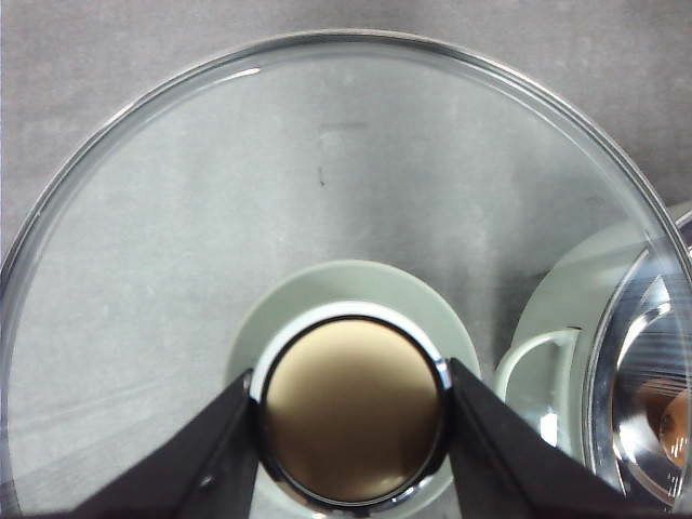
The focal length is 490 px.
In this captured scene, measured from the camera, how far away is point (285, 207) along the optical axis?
38.6cm

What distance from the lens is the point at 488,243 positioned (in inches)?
14.85

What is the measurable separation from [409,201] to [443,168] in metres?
0.04

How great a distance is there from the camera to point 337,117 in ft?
1.30

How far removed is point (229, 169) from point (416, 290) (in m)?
0.30

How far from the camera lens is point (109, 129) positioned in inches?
6.06

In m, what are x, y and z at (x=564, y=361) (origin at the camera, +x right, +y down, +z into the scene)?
(0.102, 0.051, 0.246)

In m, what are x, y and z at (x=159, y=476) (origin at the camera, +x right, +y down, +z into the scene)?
(-0.030, 0.033, 0.074)

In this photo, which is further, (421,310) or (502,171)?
(502,171)

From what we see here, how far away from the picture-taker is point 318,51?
0.16 meters

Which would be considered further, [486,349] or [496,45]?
[496,45]

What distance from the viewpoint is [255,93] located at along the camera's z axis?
400 mm

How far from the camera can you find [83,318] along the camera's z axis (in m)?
0.38

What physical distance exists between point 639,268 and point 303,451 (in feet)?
0.66

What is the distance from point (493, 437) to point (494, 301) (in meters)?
0.30

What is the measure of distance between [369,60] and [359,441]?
0.12 meters

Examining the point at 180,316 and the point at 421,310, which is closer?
the point at 421,310

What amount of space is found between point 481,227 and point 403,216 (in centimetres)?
6.0

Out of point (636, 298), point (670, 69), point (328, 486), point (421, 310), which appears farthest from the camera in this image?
point (670, 69)

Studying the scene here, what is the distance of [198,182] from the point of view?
1.281 feet

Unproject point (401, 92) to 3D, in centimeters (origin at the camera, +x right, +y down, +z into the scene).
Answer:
(3.4, -13.4, 39.6)

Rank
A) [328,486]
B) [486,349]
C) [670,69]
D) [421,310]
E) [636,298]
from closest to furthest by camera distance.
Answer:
[328,486] → [421,310] → [636,298] → [486,349] → [670,69]

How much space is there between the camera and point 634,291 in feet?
0.76
